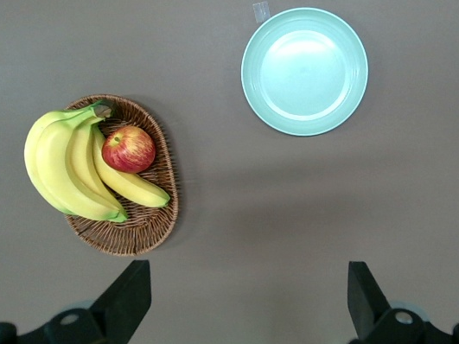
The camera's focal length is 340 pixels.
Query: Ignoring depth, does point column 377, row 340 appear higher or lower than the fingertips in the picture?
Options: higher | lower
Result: lower
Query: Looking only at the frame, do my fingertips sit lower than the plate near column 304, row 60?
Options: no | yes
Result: yes
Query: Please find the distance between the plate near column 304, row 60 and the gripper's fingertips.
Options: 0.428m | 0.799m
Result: 0.428m
